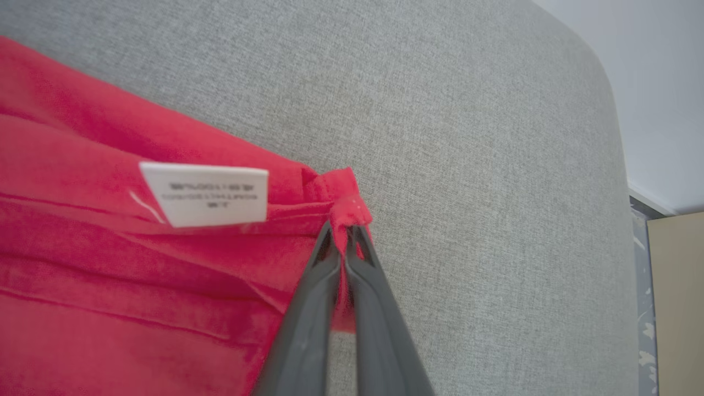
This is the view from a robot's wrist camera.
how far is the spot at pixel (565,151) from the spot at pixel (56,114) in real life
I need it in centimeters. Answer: 30.3 cm
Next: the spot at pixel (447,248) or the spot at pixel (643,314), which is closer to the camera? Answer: The spot at pixel (447,248)
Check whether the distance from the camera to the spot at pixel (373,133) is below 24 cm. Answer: Yes
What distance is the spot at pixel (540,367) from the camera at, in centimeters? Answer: 15.9 cm
